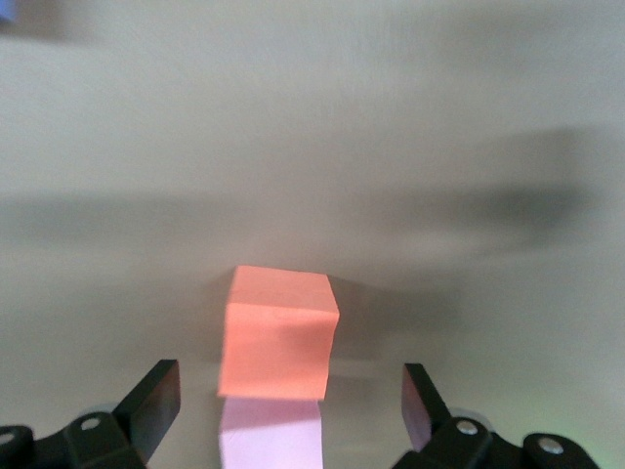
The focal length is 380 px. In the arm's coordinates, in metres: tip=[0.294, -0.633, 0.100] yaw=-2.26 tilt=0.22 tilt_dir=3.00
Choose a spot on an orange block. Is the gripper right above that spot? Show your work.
Orange block: at (280, 312)
Spot straight below the gripper: (287, 332)
Error right in the image ≈ -0.003 m
Error up in the image ≈ 0.013 m
Image right, in the arm's axes = (cos(yaw), sin(yaw)) = (cos(-2.26), sin(-2.26)) = (-0.636, -0.772)
Image up, in the arm's axes = (-sin(yaw), cos(yaw)) = (0.772, -0.636)
Move = error right · image right + error up · image up = -0.003 · (-0.636, -0.772) + 0.013 · (0.772, -0.636) = (0.012, -0.006) m
New position = tip + move = (0.294, -0.633) + (0.012, -0.006) = (0.306, -0.639) m
Distance to move = √(0.012² + (-0.006)²) = 0.013 m
Lined up (within 0.02 m)? 0.013 < 0.02, so yes
